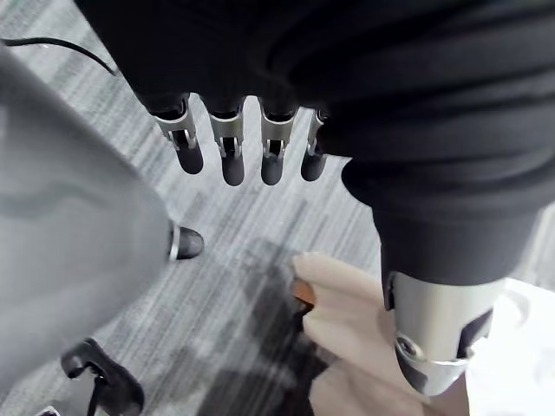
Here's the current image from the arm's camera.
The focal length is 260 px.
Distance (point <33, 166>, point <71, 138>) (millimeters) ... 24
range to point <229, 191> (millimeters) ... 596
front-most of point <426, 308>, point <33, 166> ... point <426, 308>
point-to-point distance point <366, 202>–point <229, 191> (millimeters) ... 549
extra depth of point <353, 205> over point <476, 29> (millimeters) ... 646
